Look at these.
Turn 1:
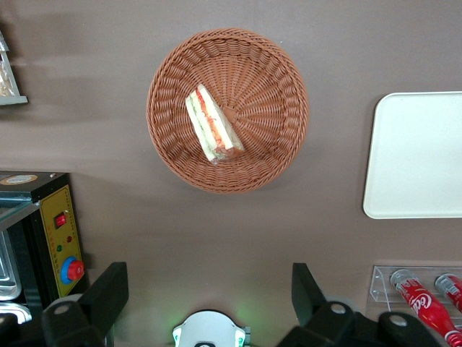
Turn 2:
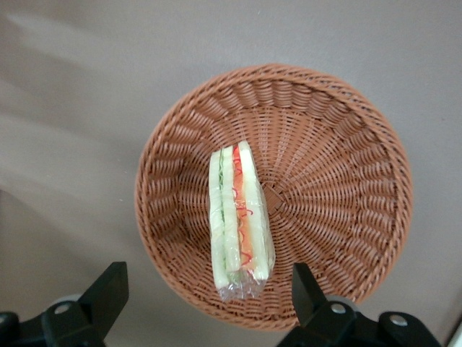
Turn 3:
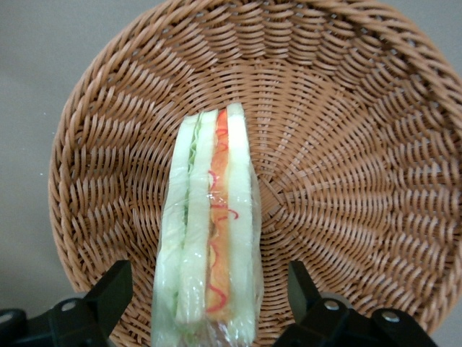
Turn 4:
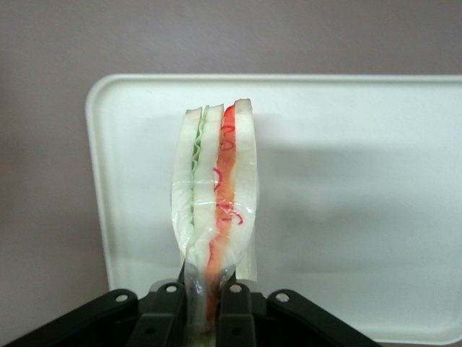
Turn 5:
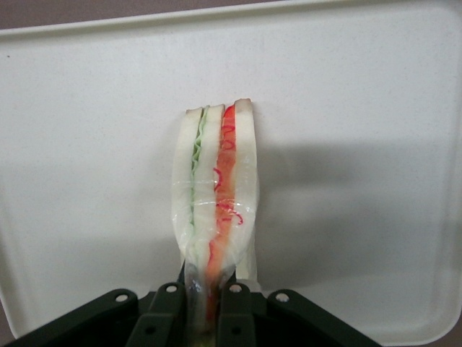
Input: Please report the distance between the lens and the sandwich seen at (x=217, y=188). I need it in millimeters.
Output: 147 millimeters.
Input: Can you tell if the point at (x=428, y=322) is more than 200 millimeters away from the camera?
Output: Yep.
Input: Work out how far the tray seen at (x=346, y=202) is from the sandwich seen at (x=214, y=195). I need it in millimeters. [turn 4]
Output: 172 millimeters.
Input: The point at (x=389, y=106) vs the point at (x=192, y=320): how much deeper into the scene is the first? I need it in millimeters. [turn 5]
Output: 73 millimeters.
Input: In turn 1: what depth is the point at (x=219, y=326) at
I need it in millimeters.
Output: 670 millimeters.
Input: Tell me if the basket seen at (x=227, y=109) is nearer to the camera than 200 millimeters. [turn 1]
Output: Nope.
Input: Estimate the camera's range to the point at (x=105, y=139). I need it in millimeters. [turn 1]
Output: 581 millimeters.
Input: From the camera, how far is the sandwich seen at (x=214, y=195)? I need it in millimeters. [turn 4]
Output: 142 millimeters.
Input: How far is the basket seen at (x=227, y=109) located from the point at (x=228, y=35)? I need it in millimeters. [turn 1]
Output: 131 millimeters.
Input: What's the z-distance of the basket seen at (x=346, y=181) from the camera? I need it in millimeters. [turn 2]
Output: 325 millimeters.
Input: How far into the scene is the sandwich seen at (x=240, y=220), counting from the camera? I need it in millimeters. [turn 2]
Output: 260 millimeters.
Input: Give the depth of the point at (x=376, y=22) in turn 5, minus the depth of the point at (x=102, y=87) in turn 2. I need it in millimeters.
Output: -163 millimeters.
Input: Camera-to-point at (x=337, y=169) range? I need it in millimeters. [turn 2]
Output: 323 millimeters.
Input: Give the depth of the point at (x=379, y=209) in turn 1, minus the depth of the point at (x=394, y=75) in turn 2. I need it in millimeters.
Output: 301 millimeters.
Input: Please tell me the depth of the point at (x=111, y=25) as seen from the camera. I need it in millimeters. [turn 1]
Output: 513 millimeters.
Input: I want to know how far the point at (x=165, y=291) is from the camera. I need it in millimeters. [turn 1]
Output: 702 millimeters.
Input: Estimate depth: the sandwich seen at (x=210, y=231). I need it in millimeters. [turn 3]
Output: 145 millimeters.
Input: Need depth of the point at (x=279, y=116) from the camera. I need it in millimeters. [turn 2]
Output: 323 millimeters.
